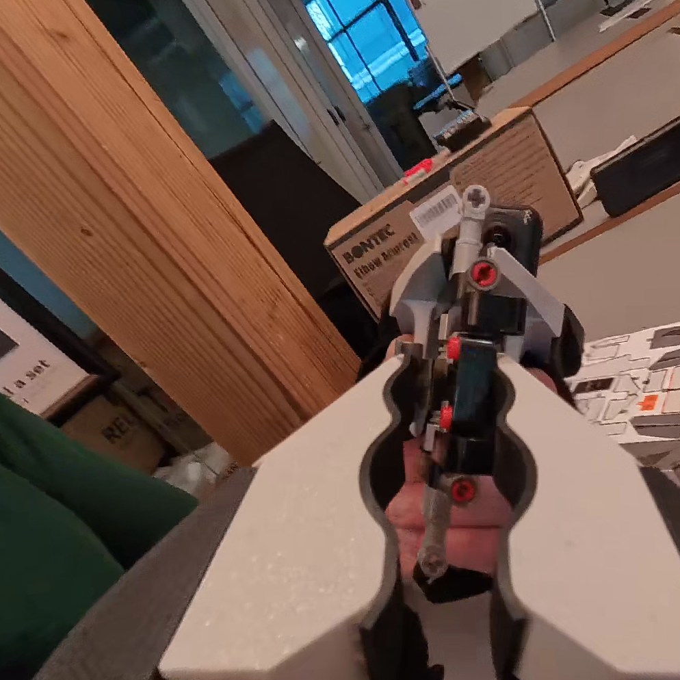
distance the sticker sheet near (x=659, y=379) and pixel (x=336, y=292)
A) 119.6 cm B) 71.8 cm
B) 71.8 cm
For pixel (x=31, y=59) and the sticker sheet near (x=659, y=379), which is farther from the camera?
A) pixel (x=31, y=59) B) the sticker sheet near (x=659, y=379)
A) pixel (x=31, y=59)
Report the point-to-point distance between pixel (x=519, y=553) and pixel (x=413, y=327).
A) 25.6 cm B) 7.8 cm C) 14.1 cm
C) 14.1 cm
